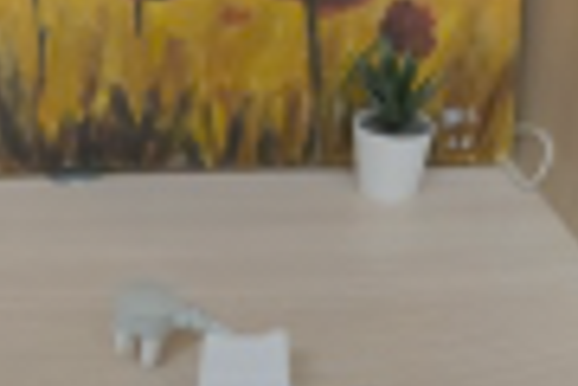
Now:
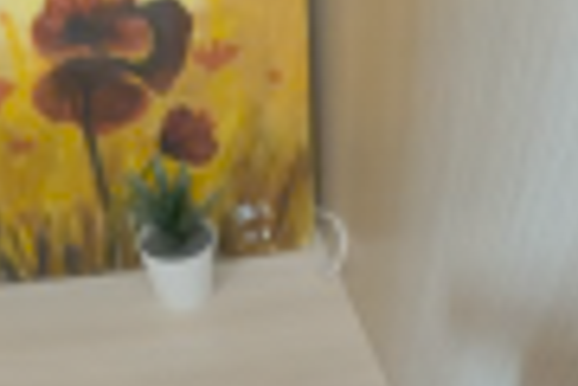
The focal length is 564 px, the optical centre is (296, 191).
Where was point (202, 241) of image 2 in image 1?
[419, 127]
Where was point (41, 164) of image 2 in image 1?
[255, 37]
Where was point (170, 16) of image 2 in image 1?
out of view
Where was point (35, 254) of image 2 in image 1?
[226, 136]
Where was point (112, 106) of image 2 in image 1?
out of view
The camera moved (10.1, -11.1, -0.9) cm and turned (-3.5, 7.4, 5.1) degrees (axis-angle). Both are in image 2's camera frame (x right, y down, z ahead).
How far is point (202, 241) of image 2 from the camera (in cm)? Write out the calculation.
In image 1: (419, 127)
Lens distortion: small
Corrected for the turn = (419, 127) rotated by (3.5, -7.4, -5.1) degrees = (338, 86)
Shift in y = 86 - 241 = -155 px
Pixels from centre = 86 - 191 = -105 px
Depth = (focal length * move down - pixels from centre * move ahead) / shift = (564 * (-11.1) - (-105) * (-0.9)) / (-155) = (-6260.4 - 94.5) / (-155) = -6354.9 / (-155) = 41.0 cm
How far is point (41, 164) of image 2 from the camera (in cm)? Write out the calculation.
In image 1: (255, 37)
Lens distortion: too large to triangulate
Depth ≈ 40.0 cm
